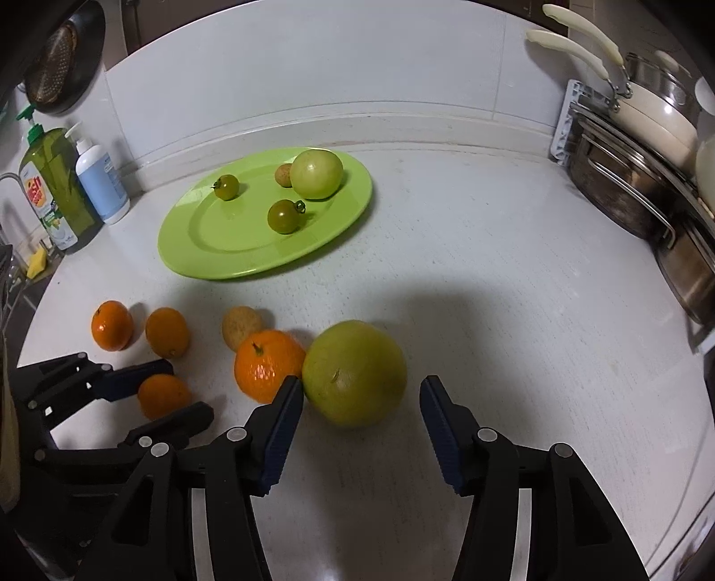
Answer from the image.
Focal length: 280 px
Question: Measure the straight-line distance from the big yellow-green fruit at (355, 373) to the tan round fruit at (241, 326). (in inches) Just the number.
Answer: 3.2

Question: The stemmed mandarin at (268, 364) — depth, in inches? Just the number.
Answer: 4.9

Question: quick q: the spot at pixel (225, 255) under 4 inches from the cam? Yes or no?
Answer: No

